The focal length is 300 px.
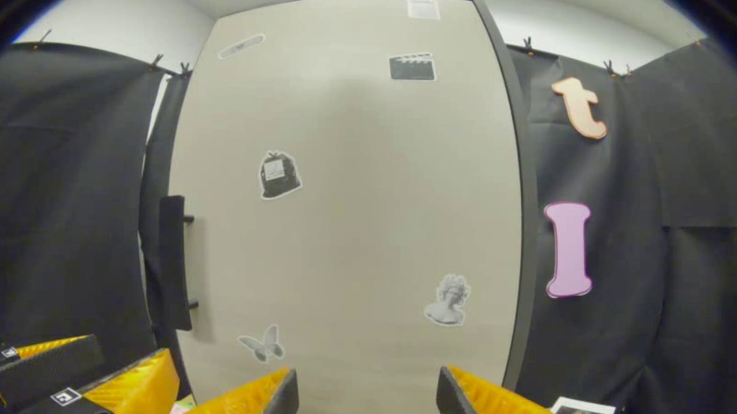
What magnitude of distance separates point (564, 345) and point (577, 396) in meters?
0.200

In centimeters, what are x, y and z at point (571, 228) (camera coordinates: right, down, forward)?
(46.0, 3.1, 55.6)

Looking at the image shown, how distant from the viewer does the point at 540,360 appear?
1.674ft

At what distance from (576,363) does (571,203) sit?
439 millimetres

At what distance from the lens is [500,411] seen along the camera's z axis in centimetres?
8.1

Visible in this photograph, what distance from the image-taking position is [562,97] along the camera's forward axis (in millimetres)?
637

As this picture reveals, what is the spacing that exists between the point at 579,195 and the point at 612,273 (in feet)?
0.741

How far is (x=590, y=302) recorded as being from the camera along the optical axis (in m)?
0.510

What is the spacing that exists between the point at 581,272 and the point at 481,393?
61.2cm

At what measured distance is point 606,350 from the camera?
0.468 m

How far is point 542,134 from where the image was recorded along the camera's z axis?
2.049 feet

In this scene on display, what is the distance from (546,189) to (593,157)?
7.54 inches

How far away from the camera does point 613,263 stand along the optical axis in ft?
1.689

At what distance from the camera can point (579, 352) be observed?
48.9 centimetres

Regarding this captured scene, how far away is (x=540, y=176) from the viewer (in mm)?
604

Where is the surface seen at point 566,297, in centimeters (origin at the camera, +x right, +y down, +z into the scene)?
(45.2, 20.6, 52.8)

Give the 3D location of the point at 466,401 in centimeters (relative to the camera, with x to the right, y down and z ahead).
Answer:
(4.3, 9.0, 9.3)
